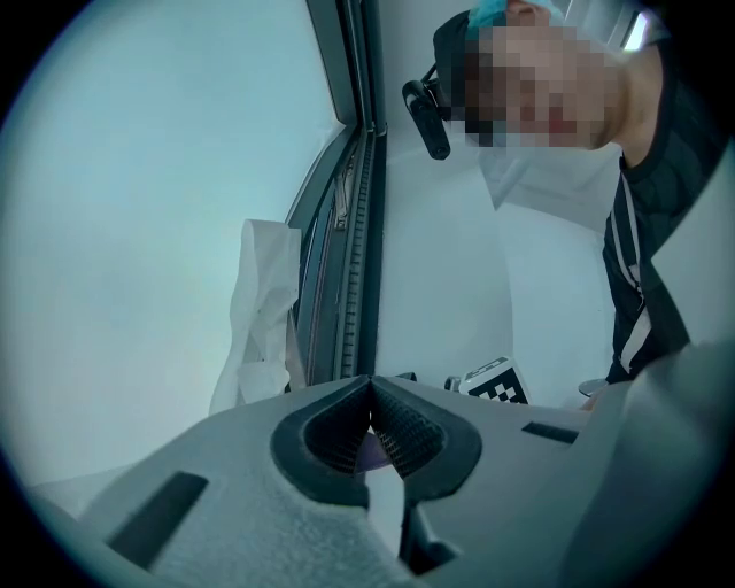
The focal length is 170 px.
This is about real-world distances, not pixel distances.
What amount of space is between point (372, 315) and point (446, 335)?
0.129 metres

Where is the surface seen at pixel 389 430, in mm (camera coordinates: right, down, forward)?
(12, 78, 81)

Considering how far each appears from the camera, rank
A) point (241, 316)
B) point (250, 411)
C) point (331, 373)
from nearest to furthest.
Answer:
point (250, 411), point (241, 316), point (331, 373)

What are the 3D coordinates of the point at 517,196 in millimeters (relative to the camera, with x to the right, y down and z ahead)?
(358, -226, 310)

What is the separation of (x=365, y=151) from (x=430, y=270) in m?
0.310

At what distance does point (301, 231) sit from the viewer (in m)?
0.264

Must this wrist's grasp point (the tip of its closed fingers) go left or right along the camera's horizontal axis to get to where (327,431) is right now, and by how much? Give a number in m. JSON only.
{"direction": "left", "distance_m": 0.026}

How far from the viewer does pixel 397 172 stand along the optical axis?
0.356 meters

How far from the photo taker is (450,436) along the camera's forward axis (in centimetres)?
4.7

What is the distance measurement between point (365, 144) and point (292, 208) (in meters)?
0.243

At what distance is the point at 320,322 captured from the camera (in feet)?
0.908

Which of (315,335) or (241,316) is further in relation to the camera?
(315,335)

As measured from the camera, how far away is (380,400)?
0.089 meters

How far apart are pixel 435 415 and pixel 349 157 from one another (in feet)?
1.459

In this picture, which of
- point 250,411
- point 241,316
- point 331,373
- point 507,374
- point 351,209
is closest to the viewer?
point 250,411

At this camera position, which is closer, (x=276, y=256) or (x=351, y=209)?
(x=276, y=256)

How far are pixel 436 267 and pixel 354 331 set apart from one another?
18.3 cm

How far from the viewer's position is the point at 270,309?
0.722 ft

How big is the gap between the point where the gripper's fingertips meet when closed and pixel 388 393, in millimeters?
27

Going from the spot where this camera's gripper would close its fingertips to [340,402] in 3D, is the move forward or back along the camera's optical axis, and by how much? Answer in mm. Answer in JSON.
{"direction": "back", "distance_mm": 35}

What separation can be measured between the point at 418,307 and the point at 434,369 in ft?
0.355

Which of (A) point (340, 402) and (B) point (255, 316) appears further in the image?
(B) point (255, 316)

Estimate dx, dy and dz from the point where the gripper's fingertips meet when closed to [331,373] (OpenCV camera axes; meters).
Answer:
(-0.064, 0.073, 0.136)

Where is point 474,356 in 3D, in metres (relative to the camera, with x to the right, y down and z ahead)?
(0.180, 0.112, 0.256)

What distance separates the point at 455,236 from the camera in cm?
30.6

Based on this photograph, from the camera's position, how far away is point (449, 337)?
270mm

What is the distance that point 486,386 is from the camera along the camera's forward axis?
0.134m
